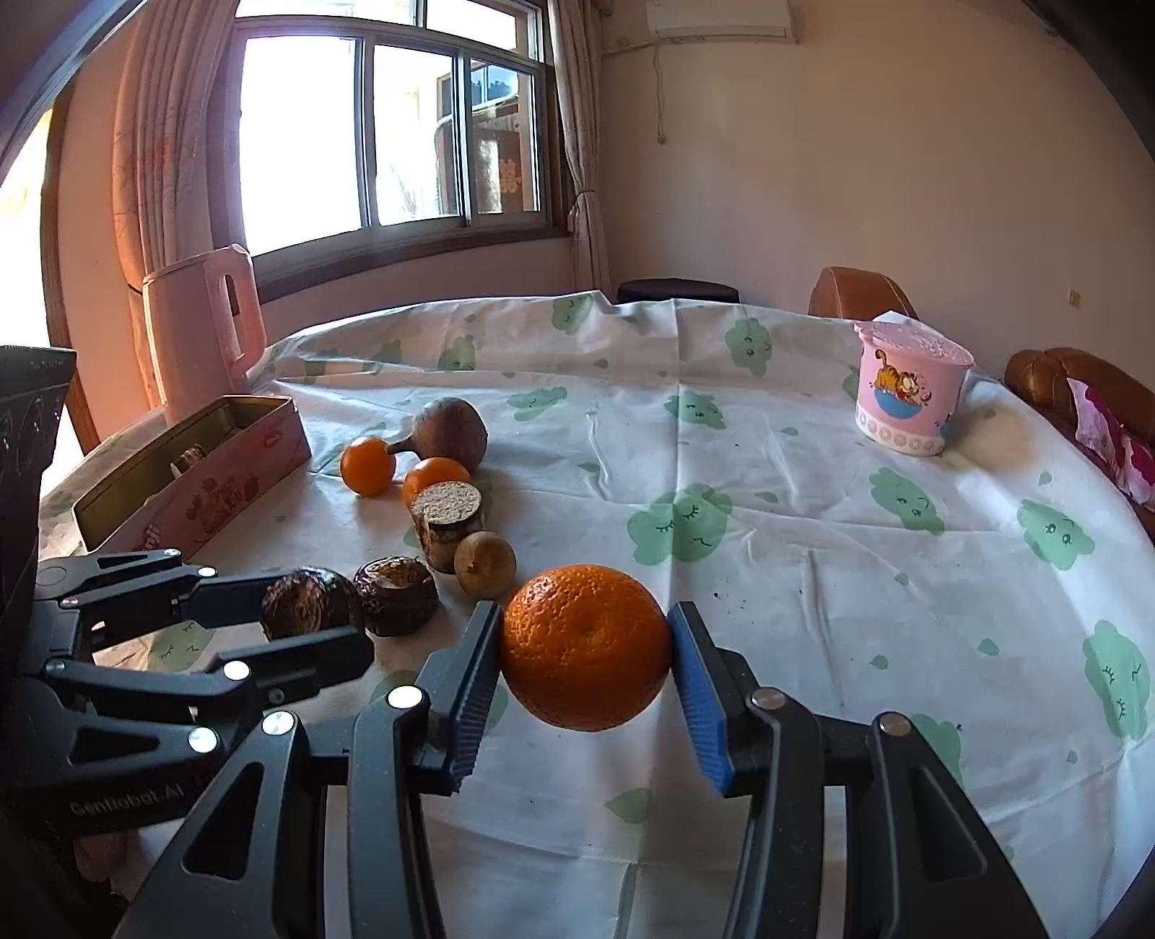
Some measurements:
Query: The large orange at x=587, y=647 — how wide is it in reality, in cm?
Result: 4 cm
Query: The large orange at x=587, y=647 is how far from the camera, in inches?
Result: 4 in
